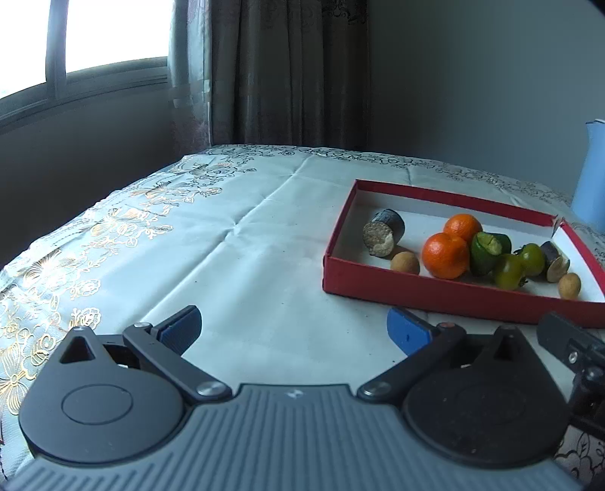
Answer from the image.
Question: between the patterned tablecloth at 114,241 and the shallow red tray at 416,289 which is further from camera
Options: the patterned tablecloth | the shallow red tray
Answer: the patterned tablecloth

Question: closest to cam between the spot at pixel 237,357 and the spot at pixel 403,130?
Options: the spot at pixel 403,130 | the spot at pixel 237,357
Answer: the spot at pixel 237,357

Question: farther from camera: the spot at pixel 301,60 than the spot at pixel 365,130?
Options: No | Yes
Answer: No

